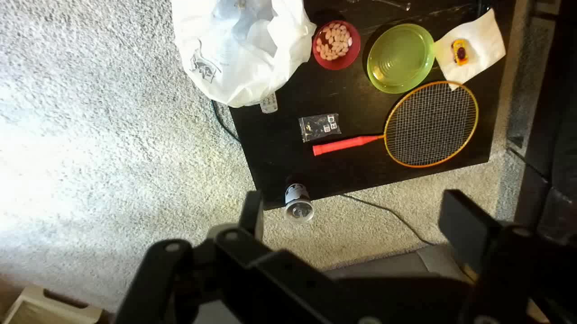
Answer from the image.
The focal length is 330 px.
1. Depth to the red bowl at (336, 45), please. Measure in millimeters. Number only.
864
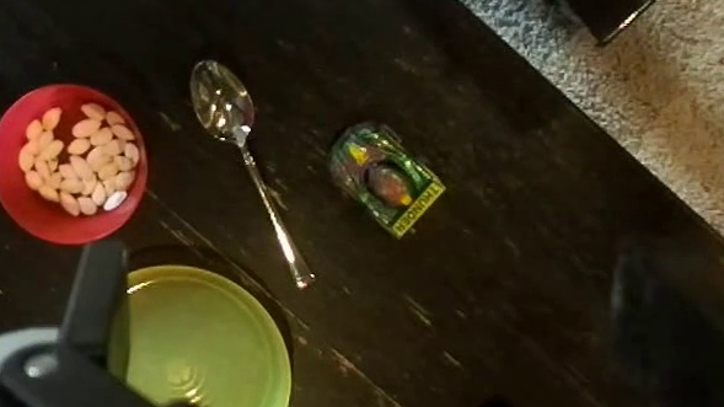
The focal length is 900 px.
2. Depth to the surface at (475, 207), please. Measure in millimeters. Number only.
725
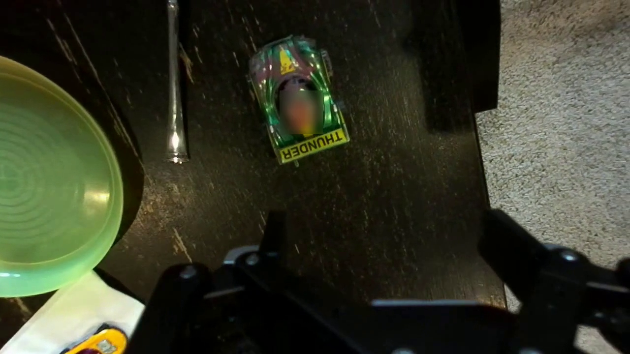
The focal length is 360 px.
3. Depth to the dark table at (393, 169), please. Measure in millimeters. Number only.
302
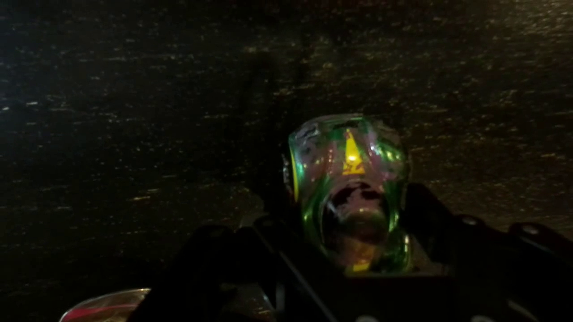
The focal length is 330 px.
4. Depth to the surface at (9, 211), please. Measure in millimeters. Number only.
163
